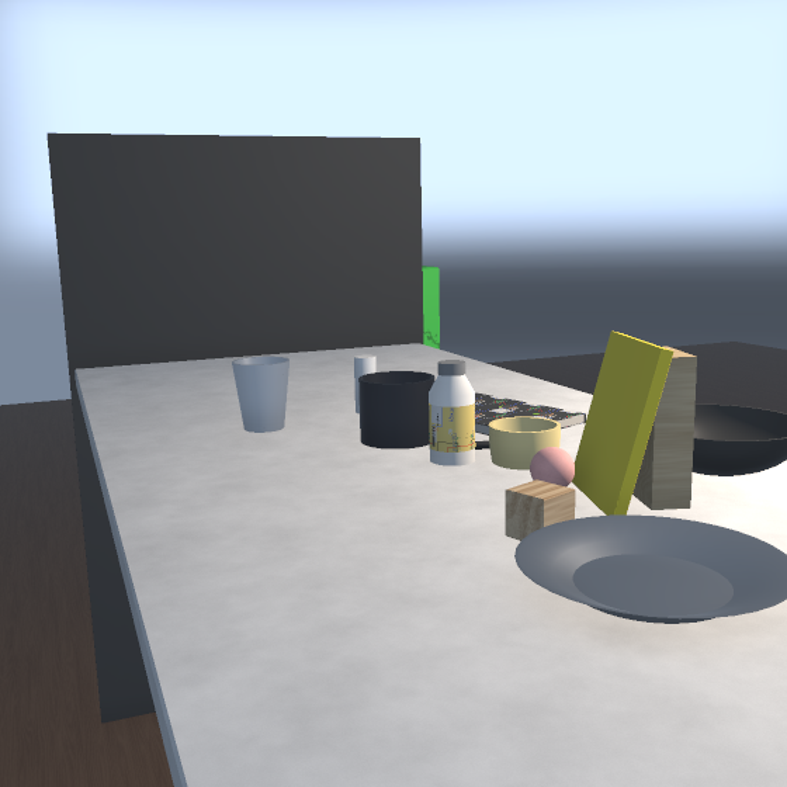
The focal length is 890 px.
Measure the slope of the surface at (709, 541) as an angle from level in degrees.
25
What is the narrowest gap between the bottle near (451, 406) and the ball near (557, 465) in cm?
10.3
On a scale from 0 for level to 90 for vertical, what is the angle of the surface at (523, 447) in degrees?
87
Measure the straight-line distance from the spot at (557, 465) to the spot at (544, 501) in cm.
13.9
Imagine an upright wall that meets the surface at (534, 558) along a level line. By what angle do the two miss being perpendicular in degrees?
25
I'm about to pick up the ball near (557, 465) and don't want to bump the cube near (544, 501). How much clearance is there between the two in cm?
8.0
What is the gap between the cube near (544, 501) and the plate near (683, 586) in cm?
0.7
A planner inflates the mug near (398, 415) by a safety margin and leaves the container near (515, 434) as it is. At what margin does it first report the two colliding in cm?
5.5
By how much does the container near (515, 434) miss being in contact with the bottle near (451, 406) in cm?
1.5
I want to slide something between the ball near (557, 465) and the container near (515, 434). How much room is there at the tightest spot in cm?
5.0
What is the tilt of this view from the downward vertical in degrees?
79
